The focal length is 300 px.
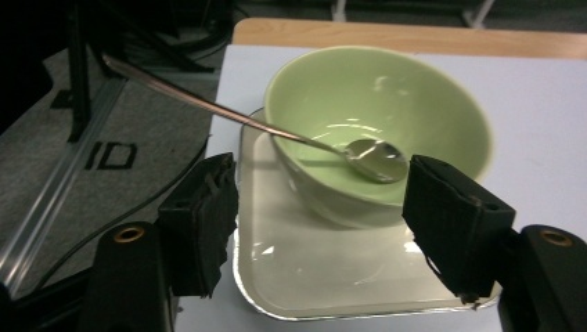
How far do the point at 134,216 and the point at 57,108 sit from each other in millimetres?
575

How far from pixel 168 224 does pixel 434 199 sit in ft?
0.231

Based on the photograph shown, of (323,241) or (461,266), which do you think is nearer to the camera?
(461,266)

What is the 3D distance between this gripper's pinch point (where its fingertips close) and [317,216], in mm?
82

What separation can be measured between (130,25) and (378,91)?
1.142 m

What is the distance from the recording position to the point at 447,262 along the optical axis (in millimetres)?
80

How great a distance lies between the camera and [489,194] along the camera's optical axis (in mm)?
74

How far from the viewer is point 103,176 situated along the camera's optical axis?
0.919m

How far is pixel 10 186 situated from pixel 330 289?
1.110 meters

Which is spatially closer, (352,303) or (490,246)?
(490,246)

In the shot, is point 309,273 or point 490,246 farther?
point 309,273

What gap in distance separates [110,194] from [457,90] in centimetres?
96.4

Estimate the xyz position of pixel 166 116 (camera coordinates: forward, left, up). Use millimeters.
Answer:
(1081, 457, 180)

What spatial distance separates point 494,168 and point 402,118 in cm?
8.7

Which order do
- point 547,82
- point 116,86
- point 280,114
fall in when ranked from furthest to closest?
point 116,86
point 547,82
point 280,114

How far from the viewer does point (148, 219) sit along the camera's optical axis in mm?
848

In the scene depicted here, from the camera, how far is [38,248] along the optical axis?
2.548 feet

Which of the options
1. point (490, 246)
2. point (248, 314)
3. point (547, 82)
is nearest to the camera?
point (490, 246)

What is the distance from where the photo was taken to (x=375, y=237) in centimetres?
18.6

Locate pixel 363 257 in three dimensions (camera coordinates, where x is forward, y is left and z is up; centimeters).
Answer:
(17.7, -4.1, -5.4)

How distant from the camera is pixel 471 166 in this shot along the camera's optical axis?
5.96 inches

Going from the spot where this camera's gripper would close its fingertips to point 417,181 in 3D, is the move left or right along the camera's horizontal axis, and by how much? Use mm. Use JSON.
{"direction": "right", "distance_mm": 29}

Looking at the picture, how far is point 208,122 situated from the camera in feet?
3.538

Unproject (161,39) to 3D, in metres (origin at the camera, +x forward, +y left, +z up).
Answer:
(1.121, 0.497, 0.478)

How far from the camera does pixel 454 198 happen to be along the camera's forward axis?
3.02 inches

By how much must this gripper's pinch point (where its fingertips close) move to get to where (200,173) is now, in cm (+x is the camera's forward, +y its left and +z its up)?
(-2.8, 3.6, 0.5)

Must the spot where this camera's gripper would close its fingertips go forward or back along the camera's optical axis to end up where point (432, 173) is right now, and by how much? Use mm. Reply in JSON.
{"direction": "back", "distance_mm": 27}
